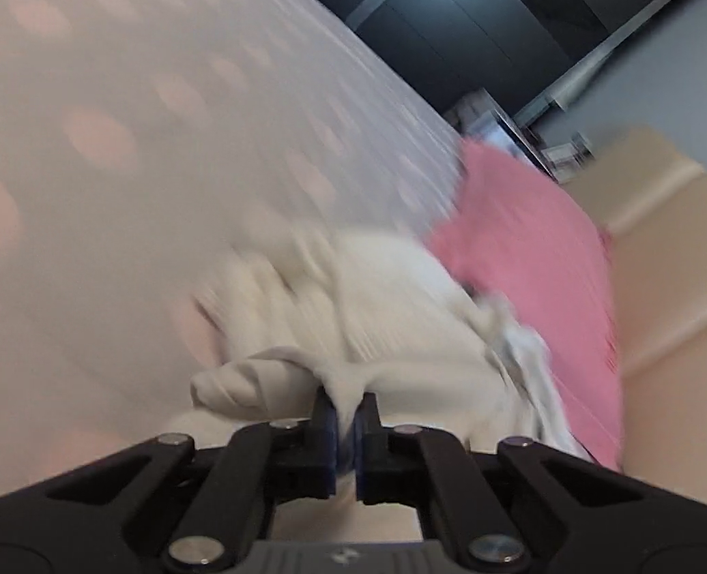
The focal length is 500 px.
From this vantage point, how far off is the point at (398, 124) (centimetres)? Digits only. 110
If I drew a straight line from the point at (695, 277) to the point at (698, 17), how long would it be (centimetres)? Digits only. 156
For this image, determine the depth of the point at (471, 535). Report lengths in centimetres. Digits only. 6
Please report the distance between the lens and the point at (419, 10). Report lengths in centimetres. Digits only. 211
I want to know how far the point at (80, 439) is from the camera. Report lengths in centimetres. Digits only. 23
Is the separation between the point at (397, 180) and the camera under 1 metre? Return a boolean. true
